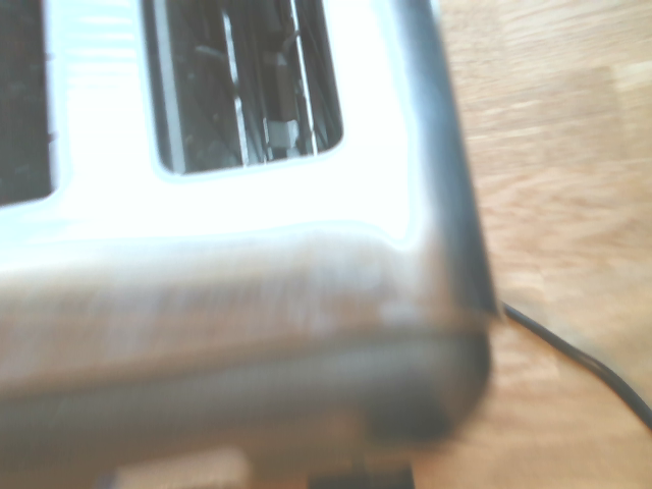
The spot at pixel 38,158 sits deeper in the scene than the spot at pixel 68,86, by 0.069 m.
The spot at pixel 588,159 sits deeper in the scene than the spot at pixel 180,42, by 0.140 m.
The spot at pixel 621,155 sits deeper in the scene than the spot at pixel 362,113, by 0.169 m.
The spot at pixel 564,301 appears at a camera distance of 0.278 m.
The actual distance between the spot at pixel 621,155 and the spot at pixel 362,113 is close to 0.214 m.
